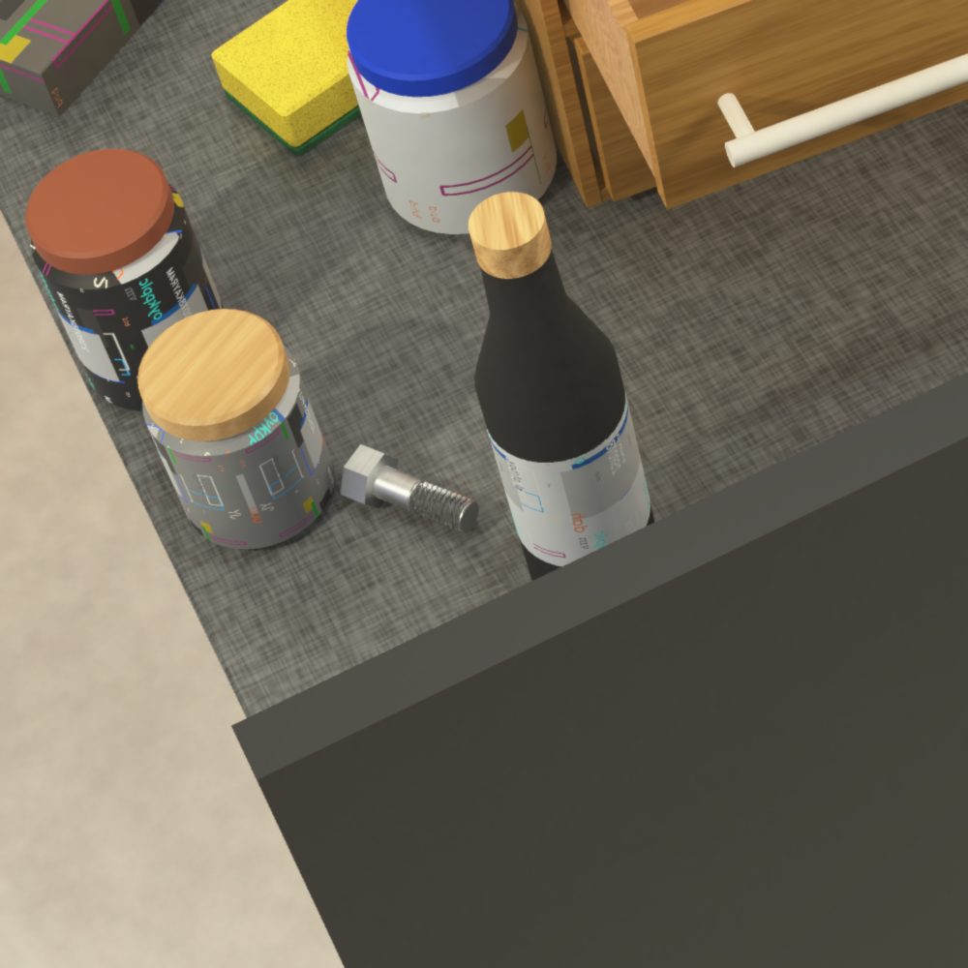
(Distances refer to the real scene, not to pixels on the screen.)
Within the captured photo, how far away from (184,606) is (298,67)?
1019mm

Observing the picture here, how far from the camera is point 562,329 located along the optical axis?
1.160m

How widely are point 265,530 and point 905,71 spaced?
1.162ft

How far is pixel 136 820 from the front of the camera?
91.45 inches

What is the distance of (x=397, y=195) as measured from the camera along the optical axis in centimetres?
143.3

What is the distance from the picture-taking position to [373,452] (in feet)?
4.380

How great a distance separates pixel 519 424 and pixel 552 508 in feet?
0.185

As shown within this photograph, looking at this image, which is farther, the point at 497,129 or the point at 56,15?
the point at 56,15

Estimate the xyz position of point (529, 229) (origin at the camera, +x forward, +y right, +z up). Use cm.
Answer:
(111.9, 1.8, 9.8)

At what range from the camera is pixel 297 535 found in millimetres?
1346

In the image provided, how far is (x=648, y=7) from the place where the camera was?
1336 mm

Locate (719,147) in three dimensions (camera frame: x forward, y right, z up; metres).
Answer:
(1.241, 0.101, 0.144)

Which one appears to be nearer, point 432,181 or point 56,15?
point 432,181

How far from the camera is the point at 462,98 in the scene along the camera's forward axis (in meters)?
1.365

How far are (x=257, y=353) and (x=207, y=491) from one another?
68 mm

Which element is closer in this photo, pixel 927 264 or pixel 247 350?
pixel 247 350

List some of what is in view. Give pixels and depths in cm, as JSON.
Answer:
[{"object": "jar", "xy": [235, 429], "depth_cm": 127.6}]

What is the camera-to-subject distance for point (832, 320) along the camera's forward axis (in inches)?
53.73
